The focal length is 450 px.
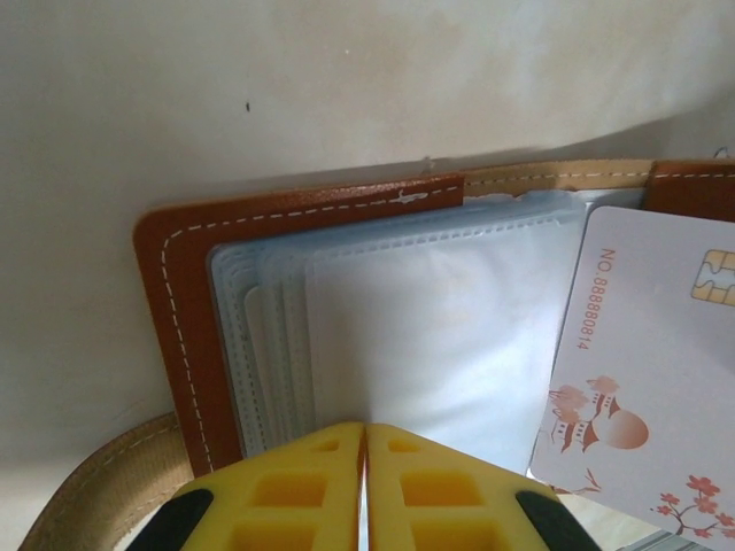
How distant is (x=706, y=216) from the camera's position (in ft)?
0.30

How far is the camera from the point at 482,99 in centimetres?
8.0

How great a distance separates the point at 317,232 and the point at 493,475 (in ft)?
0.15

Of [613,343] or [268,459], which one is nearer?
[268,459]

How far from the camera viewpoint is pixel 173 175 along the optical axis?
6.7 centimetres

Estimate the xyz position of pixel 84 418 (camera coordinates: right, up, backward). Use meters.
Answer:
(-0.049, -0.025, -0.080)

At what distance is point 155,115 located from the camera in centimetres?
6.3

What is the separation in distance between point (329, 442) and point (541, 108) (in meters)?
0.07

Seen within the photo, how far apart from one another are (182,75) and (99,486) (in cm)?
7.2

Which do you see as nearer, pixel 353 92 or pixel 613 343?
pixel 353 92

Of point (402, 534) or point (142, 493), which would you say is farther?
point (142, 493)

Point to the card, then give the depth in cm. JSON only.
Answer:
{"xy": [643, 380], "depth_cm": 9.5}

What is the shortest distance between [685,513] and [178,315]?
115 mm

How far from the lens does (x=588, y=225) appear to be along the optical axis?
0.296ft

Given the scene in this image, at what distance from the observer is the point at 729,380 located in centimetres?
8.6

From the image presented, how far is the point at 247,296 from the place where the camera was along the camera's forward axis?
7.4 centimetres

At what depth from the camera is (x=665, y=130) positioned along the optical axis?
0.10 metres

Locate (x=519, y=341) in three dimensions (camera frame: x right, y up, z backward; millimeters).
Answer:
(33, -13, -94)
